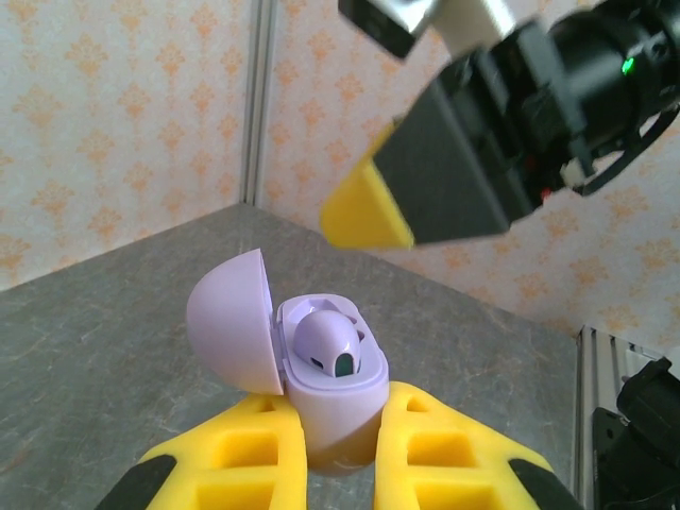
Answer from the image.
(1) Distance between the open lavender charging case at (325, 393) and point (46, 82) please
Report lengths in metres.
Solution: 0.638
(2) What's the distance from my viewpoint to point (252, 364)? Report lengths in metres.
Solution: 0.072
(3) Compute the depth of the open lavender charging case at (325, 393) in camera coordinates. Report lengths in metres.
Solution: 0.073
(4) I'd like to know which is nearer the camera: point (46, 82) or point (183, 458).
Solution: point (183, 458)
(5) What's the camera depth reading for point (640, 151)? Report lengths in metres.
Solution: 0.192
(6) Tell which is farther away: point (485, 332) or point (234, 306).
Solution: point (485, 332)
(7) Depth estimate for point (481, 54), please. Report lengths in metres.
Solution: 0.141
(8) Using depth, how far is point (640, 151) from point (234, 306)? Report lengths in metres.
Solution: 0.207
